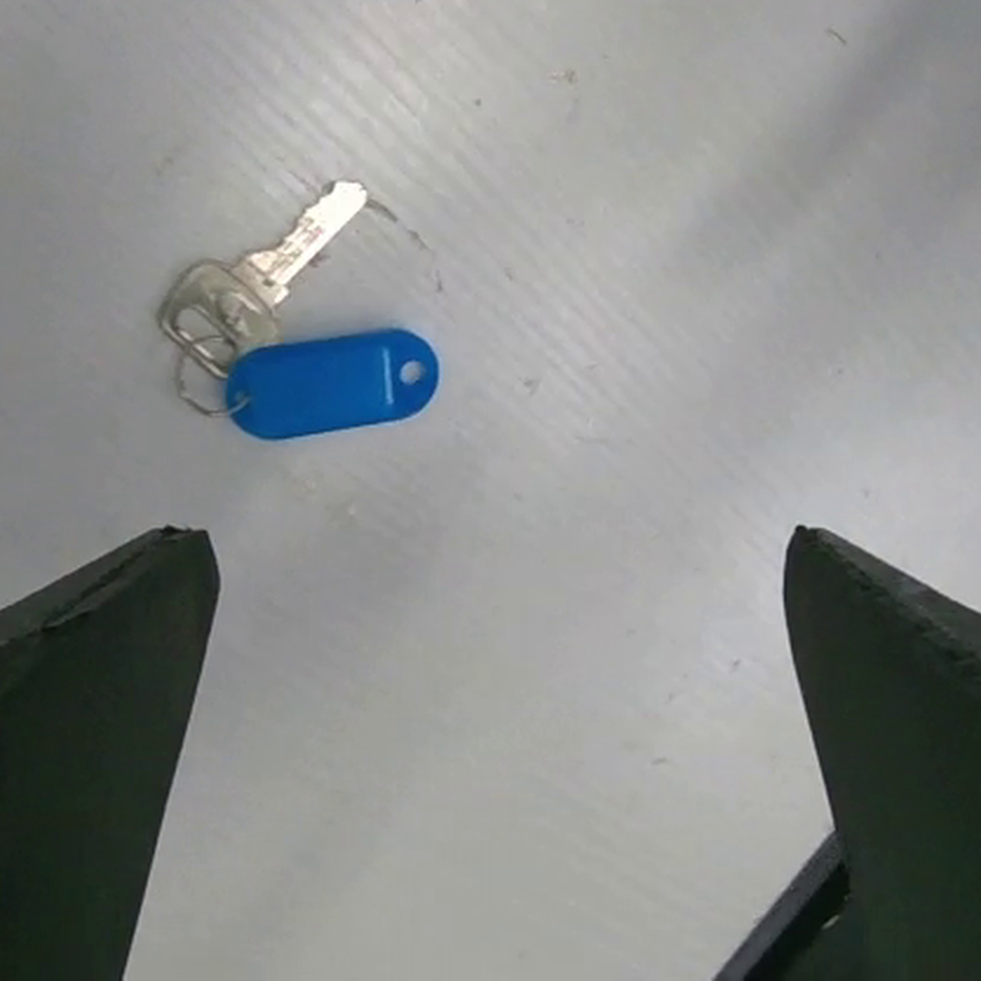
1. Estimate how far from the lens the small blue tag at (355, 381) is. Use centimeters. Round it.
around 22 centimeters
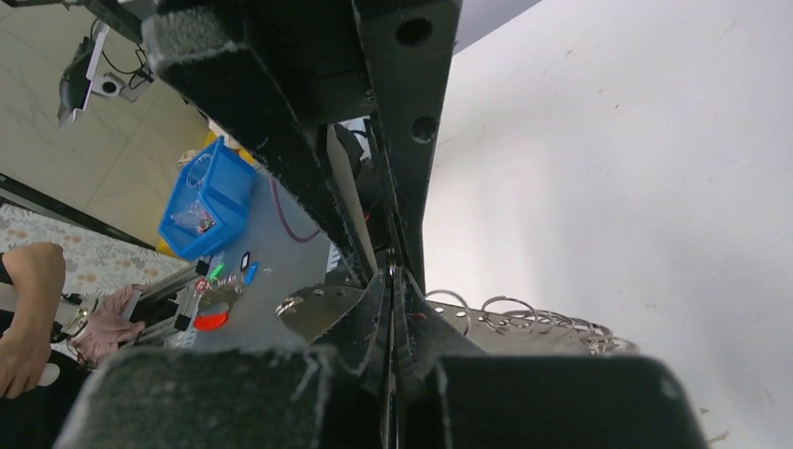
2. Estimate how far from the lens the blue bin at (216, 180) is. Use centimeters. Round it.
around 84 centimeters
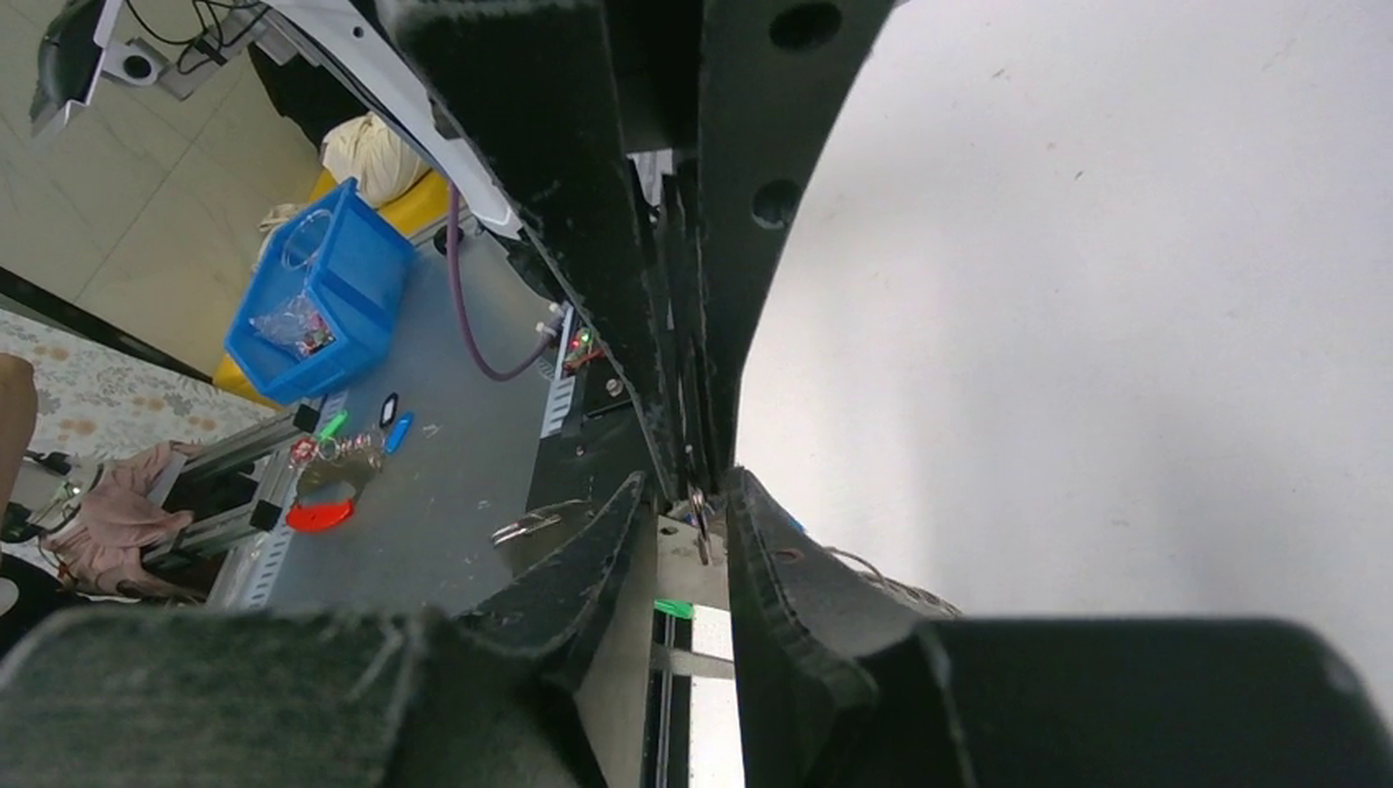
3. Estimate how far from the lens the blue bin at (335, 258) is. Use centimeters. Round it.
around 80 centimeters
